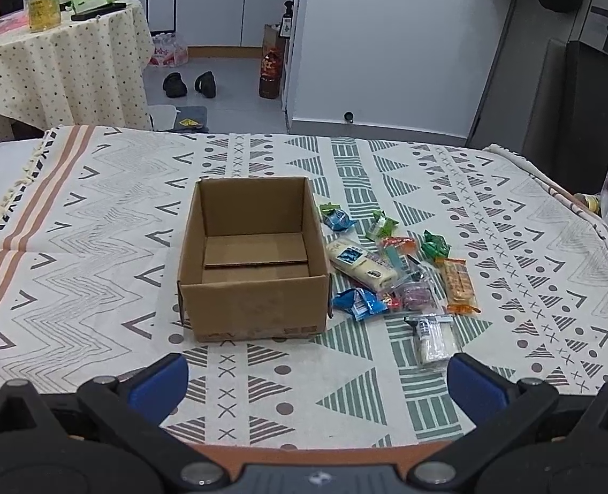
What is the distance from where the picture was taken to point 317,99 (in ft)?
5.675

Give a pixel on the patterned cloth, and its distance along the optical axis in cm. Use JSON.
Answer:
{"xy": [510, 278], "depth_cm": 57.2}

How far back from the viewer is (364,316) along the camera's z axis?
46.5cm

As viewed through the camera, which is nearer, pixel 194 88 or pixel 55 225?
pixel 55 225

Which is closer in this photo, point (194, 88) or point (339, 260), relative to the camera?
point (339, 260)

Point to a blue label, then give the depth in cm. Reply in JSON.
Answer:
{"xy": [361, 266], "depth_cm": 51.3}

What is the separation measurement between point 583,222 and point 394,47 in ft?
4.078

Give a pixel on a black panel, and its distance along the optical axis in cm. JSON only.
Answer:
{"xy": [597, 118], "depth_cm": 76.5}

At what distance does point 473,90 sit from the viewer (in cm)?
170.6

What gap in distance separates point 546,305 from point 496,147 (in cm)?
55.5

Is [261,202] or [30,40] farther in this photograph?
[30,40]

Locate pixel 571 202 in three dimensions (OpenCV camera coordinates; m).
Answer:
(0.566, -0.100, 0.704)

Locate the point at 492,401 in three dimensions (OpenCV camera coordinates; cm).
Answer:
(5.3, 4.3, 9.7)

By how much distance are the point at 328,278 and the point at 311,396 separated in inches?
5.05

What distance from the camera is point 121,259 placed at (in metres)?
0.521

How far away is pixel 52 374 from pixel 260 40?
8.927 ft

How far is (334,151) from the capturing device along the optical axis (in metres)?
0.810

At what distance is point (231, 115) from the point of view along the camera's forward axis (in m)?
1.914

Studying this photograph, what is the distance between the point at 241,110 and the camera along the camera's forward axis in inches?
77.23

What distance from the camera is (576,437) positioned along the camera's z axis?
0.188ft
